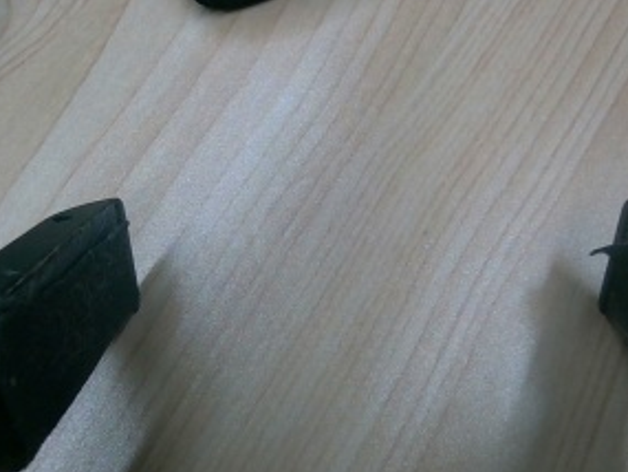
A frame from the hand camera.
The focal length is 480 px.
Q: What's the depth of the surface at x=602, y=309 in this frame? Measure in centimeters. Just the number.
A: 9.2
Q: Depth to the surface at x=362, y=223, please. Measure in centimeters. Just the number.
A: 10.2
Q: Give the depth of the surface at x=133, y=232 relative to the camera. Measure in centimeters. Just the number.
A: 10.3
